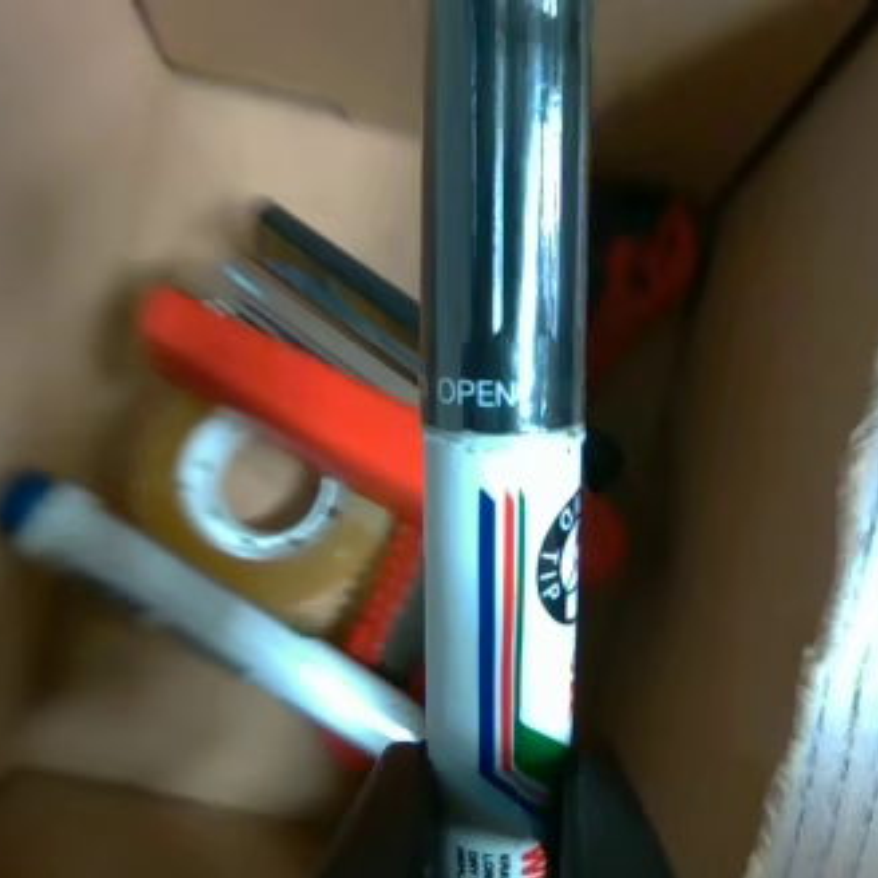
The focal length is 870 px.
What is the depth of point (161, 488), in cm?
19.6
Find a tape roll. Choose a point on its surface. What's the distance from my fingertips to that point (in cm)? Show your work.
Where the fingertips would meet: at (468, 789), depth: about 9.5 cm
Tape roll: at (295, 563), depth: about 19.9 cm
Ahead = object depth - fingertip depth = 19.9 - 9.5 = 10.4 cm
Right of the fingertips: about -4.0 cm
Down from the fingertips: about -1.5 cm
Straight-line distance = sqrt(ahead^2 + right^2 + down^2) = sqrt(10.4^2 + (-4.0)^2 + (-1.5)^2) = 11.2 cm
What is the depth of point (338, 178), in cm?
20.1
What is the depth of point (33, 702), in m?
0.204
